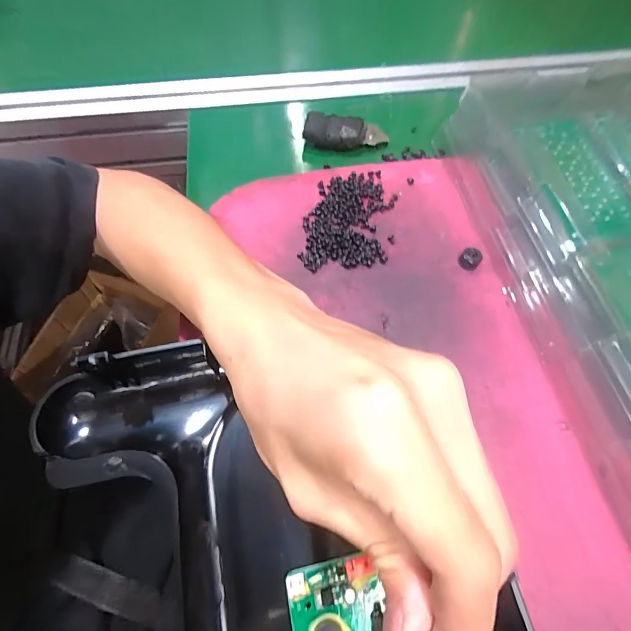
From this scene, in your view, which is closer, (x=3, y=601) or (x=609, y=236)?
(x=609, y=236)

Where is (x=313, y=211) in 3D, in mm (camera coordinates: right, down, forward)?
(-1, -80, 298)

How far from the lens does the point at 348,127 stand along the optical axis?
0.324 m

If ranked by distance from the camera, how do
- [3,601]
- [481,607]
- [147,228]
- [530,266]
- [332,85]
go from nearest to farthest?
[481,607] < [147,228] < [530,266] < [3,601] < [332,85]

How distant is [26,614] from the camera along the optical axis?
30.3 cm

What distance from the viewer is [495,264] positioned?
0.279 meters

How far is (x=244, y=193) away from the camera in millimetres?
314

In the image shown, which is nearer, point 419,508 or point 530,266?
point 419,508

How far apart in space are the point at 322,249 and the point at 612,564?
0.791 feet

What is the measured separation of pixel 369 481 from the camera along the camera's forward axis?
10.0 centimetres

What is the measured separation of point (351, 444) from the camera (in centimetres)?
10.2

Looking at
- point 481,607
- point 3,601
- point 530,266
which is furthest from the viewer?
point 3,601

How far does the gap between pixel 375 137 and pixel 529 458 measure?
0.267m

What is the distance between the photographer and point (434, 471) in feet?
0.317

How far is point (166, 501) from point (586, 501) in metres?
0.358

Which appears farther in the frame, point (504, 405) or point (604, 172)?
point (604, 172)

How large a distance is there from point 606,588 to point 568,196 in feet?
0.736

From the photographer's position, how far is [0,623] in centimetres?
29.0

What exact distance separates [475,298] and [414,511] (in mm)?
204

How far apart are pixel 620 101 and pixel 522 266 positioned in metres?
0.156

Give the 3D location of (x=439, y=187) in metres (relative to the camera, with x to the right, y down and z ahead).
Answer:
(0.099, -0.103, 0.311)

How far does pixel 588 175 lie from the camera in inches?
10.56

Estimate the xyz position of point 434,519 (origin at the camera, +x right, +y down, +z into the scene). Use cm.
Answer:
(2.9, 4.9, 9.8)
